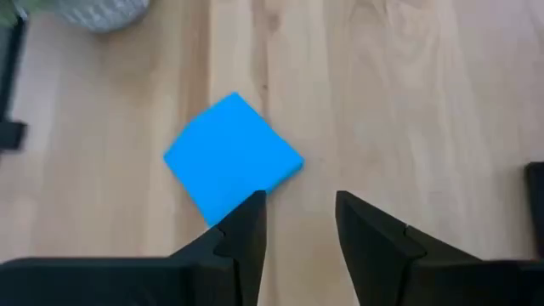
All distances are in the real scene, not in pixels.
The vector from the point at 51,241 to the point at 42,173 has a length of 2.2 inches.
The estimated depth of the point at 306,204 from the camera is 7.2 inches.
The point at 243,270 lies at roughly 2.5 inches from the camera.
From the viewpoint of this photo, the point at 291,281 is 6.8 inches away.
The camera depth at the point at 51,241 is 8.0 inches.
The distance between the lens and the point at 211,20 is 9.0 inches.
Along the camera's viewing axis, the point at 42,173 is 8.6 inches out.
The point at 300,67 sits 8.1 inches from the camera.
